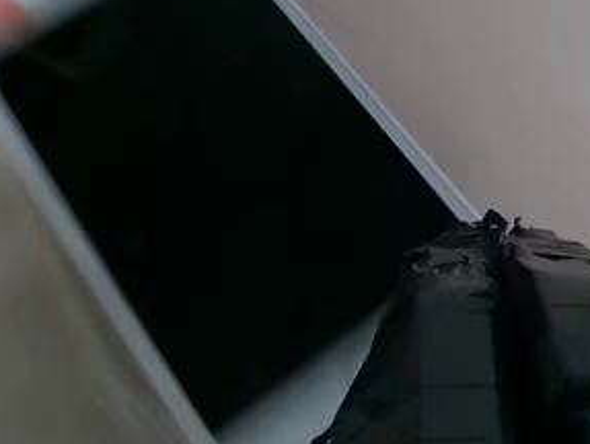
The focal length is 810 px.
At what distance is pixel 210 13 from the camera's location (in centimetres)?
16.2

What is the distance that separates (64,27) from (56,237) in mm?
43

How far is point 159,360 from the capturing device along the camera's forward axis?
0.139 metres

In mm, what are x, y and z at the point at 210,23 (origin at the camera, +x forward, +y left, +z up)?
(161, 16, 39)

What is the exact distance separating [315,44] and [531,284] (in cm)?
9.6

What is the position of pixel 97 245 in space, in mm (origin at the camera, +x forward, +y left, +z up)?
(148, 34, -4)

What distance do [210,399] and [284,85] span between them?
0.193 ft

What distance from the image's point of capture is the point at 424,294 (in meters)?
0.073

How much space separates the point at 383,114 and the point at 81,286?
0.061m

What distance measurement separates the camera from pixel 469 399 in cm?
6.1

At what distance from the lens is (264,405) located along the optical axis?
0.435ft

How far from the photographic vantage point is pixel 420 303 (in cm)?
7.2

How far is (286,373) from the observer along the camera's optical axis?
0.134 metres

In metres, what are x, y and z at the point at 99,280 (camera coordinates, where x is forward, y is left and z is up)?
(0.146, 0.033, -0.010)

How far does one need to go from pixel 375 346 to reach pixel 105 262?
8.3 cm

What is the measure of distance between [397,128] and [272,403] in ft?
0.177

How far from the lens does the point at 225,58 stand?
0.517 ft

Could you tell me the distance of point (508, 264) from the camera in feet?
0.255
